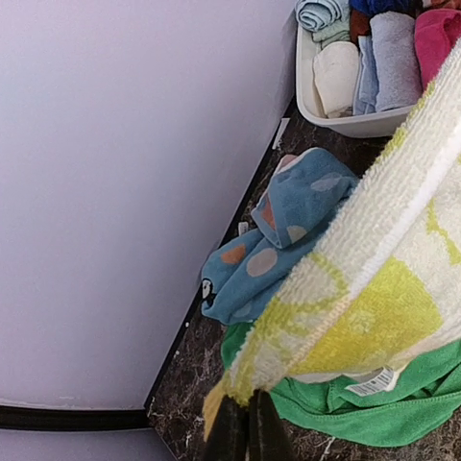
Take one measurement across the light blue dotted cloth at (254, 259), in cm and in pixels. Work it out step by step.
Physical span: about 25.7 cm
Edges: (212, 317), (332, 156)
Apparent span = sqrt((332 - 212)^2 + (317 - 156)^2) = 201 px
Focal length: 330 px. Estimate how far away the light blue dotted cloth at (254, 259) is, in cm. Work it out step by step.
Depth = focal length * physical span / apparent span = 330 * 25.7 / 201 = 42.2 cm
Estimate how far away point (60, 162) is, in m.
0.354
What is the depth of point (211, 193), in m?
0.507
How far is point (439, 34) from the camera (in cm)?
28.4
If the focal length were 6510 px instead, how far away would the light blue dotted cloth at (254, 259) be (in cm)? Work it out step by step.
Depth = focal length * physical span / apparent span = 6510 * 25.7 / 201 = 832.4 cm
